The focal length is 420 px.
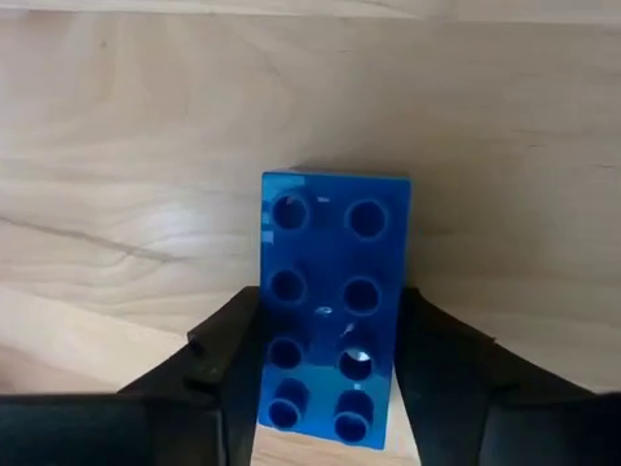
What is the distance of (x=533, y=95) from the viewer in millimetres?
72

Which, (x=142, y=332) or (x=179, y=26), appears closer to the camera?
(x=179, y=26)

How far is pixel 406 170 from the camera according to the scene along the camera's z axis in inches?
3.16

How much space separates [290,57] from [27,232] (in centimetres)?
8.3

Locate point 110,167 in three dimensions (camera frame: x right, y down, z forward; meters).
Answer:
(-0.047, -0.015, 0.096)

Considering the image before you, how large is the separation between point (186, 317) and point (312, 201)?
2.03 inches

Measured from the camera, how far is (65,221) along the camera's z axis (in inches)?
4.06

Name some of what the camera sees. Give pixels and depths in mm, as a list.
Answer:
- blue block (334, 311): 69 mm

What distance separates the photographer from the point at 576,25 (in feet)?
0.226

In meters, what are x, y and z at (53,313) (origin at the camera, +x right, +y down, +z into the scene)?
(-0.070, 0.022, 0.111)

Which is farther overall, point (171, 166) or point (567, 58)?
point (171, 166)

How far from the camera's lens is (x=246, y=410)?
69mm

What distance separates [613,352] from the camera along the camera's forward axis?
79mm

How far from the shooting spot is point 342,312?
0.226 ft

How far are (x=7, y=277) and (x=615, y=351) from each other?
0.477ft

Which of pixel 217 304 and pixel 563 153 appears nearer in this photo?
pixel 563 153

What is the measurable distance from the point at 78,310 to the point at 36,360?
0.083ft

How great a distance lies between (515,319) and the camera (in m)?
0.082
